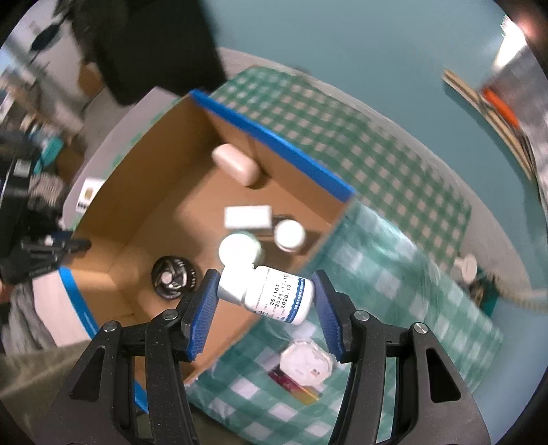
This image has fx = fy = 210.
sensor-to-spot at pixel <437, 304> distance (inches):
8.5
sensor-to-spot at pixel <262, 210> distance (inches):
9.0
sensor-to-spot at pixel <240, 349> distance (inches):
9.4
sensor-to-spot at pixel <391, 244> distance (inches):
9.7
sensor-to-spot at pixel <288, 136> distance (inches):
27.6
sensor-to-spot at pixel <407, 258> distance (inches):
9.4
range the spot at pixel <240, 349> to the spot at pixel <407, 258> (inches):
10.0
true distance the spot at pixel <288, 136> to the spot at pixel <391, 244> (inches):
22.4
